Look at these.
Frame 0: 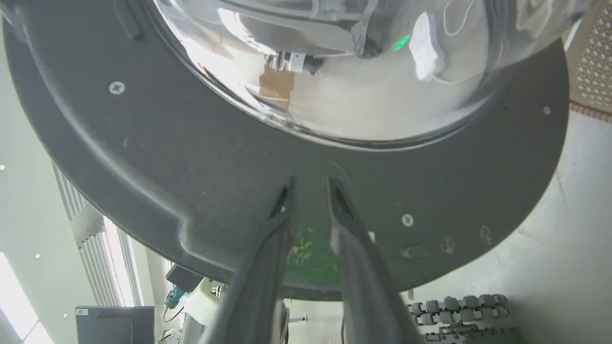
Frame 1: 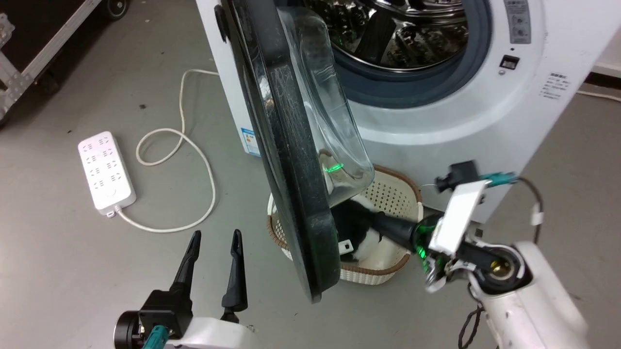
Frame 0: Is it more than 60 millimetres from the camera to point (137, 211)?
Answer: yes
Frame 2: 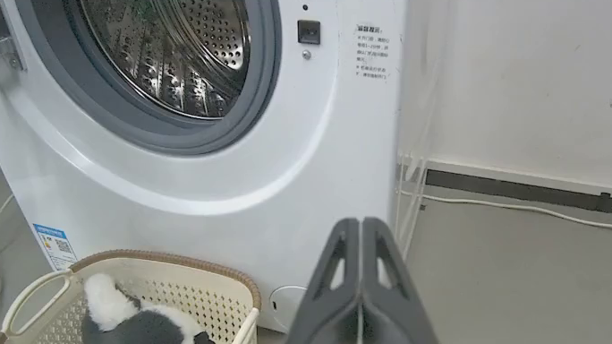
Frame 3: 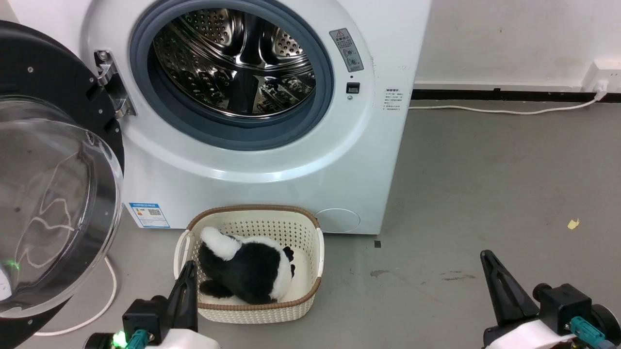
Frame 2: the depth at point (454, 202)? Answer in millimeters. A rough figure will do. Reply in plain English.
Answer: About 998 millimetres from the camera.
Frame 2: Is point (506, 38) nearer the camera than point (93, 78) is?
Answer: no
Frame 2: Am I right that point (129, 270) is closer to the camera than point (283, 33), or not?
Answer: no
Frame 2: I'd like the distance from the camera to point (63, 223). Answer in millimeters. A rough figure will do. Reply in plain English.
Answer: 729 millimetres from the camera.
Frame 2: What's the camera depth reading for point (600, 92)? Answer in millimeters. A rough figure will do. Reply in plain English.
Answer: Approximately 813 millimetres.
